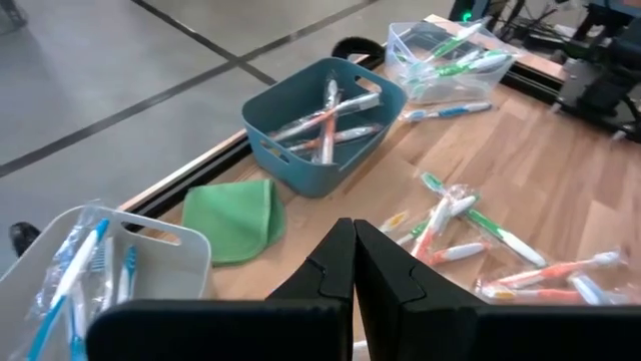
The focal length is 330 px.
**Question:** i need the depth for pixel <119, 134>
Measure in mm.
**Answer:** About 1605 millimetres.

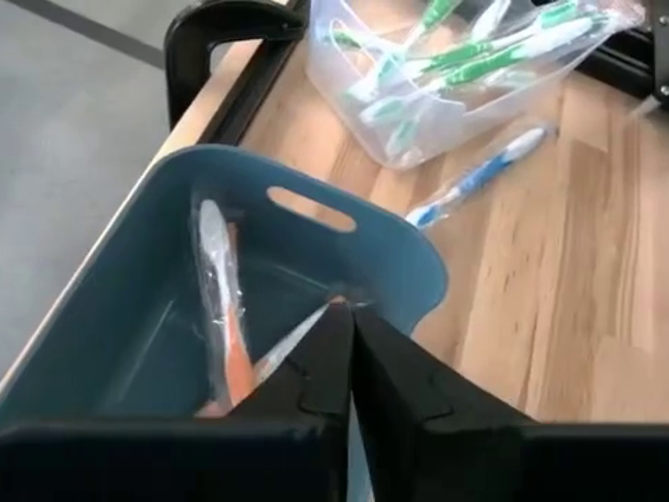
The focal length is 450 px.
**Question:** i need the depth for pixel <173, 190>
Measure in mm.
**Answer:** About 208 millimetres.

